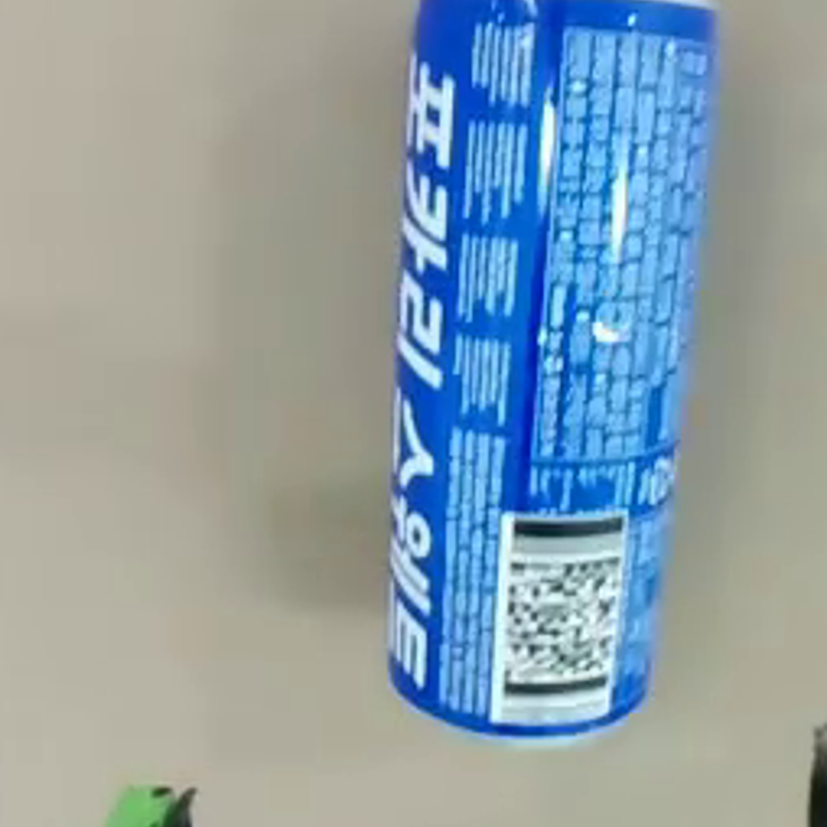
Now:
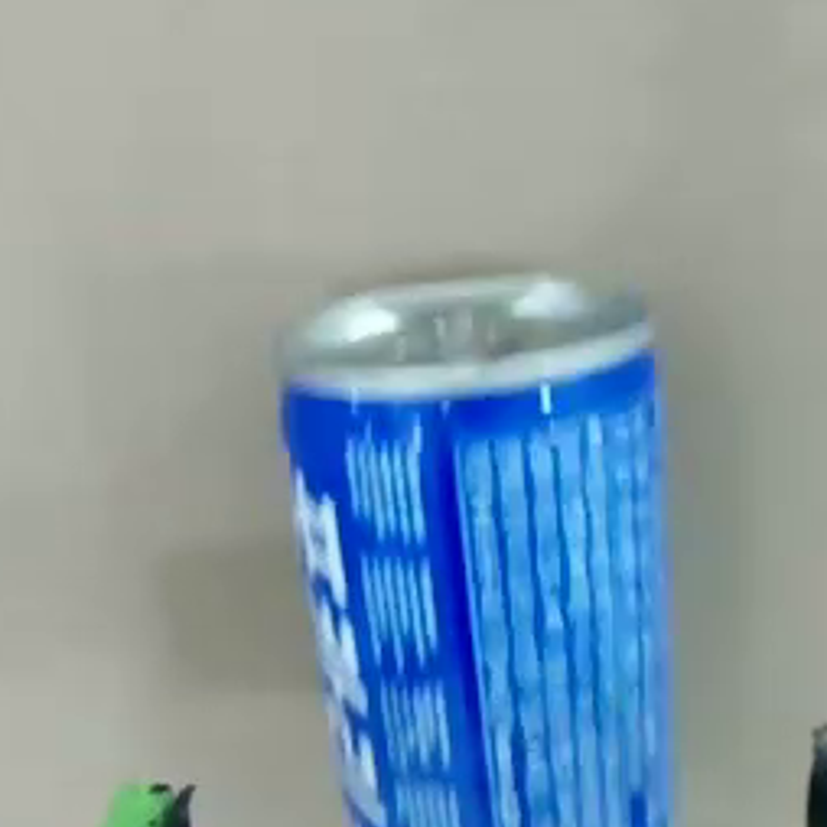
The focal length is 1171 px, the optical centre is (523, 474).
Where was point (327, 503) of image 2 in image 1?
[447, 82]
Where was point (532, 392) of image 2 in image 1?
[624, 7]
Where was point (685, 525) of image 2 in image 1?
[709, 227]
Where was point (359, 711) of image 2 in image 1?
[438, 266]
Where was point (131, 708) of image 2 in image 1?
[194, 333]
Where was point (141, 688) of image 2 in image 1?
[208, 314]
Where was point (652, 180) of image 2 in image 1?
out of view
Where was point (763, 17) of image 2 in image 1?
out of view
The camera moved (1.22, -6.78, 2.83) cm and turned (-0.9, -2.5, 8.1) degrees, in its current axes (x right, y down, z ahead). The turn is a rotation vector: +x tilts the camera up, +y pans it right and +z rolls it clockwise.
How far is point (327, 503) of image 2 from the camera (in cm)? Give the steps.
In image 1: (447, 82)
Lens distortion: too large to triangulate
Depth: about 15.0 cm
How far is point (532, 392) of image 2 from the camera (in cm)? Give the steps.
In image 1: (624, 7)
Lens distortion: too large to triangulate
Depth: about 14.1 cm
